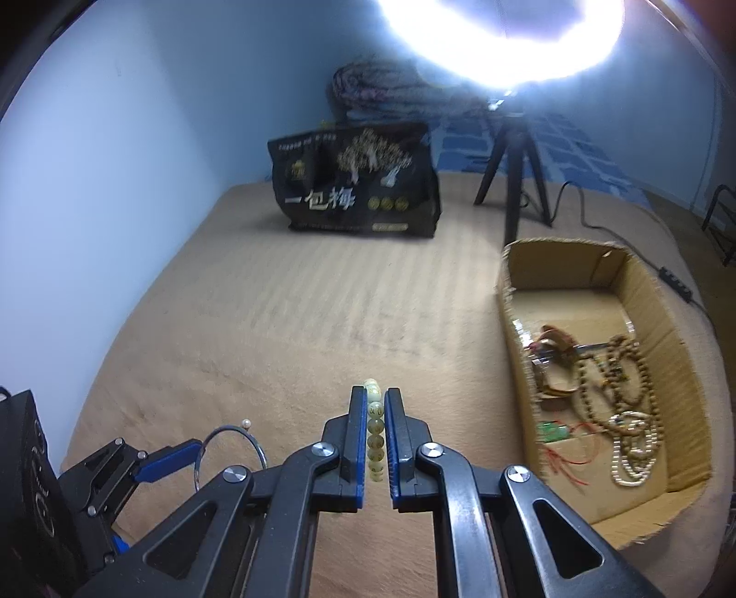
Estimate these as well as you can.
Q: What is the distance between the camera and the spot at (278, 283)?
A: 14.0 in
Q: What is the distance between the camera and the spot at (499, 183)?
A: 16.7 in
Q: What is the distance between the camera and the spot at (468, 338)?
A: 10.1 in
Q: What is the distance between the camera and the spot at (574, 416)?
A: 7.2 in
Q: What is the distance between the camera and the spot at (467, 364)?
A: 9.5 in
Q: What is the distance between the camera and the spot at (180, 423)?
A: 10.0 in
